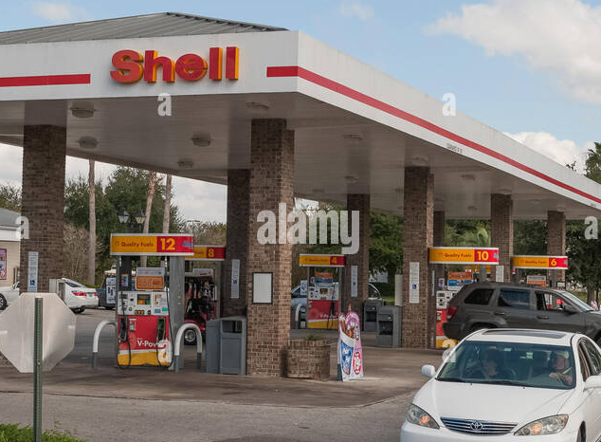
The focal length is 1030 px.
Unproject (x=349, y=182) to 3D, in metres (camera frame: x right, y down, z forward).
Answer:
(1.71, -1.33, 36.20)

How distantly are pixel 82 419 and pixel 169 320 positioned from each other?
24.6ft

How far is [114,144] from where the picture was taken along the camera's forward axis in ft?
88.4

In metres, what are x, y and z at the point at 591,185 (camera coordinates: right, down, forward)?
(11.55, -1.40, 41.01)

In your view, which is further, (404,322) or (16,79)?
(404,322)

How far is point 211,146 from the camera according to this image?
26.6 m

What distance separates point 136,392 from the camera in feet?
56.3

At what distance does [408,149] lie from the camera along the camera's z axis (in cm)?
2570

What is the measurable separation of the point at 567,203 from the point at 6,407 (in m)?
31.1

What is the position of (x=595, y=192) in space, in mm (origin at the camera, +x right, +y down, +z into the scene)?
(11864, -1156, 41558)

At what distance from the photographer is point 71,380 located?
18.7m

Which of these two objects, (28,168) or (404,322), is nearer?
(28,168)

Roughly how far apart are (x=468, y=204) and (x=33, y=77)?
2891cm

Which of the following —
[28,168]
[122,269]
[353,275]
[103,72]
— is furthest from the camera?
[353,275]

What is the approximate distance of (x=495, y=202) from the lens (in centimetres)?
3791

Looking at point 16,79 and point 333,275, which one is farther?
point 333,275

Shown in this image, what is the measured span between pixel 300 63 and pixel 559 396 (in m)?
8.64

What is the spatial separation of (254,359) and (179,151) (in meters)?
9.73

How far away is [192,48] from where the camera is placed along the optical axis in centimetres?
1772

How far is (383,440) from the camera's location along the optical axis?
1271cm

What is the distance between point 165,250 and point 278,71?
5480mm

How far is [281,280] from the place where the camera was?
771 inches

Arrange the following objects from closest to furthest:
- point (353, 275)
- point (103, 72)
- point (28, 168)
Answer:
point (103, 72)
point (28, 168)
point (353, 275)
